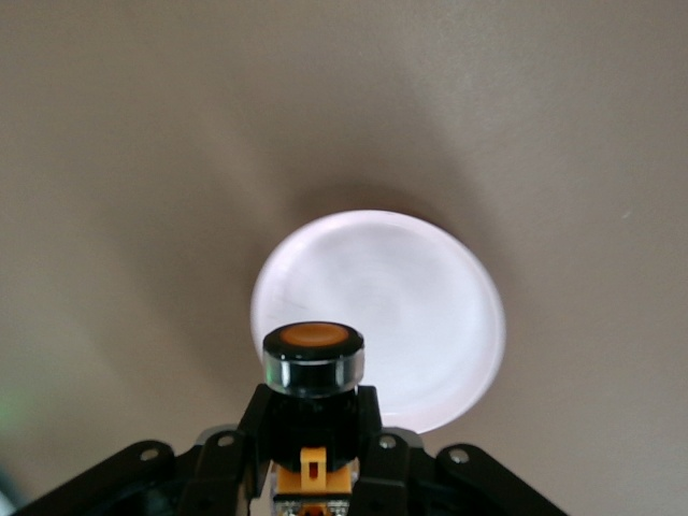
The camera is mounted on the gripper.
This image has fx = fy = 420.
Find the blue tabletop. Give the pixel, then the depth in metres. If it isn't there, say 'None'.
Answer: None
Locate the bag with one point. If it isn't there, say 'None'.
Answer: None
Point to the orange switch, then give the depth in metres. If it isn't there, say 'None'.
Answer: <313, 372>, 0.132 m
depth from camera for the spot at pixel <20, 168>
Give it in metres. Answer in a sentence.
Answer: The range from the camera to the spot at pixel <20, 168> is 0.341 m.
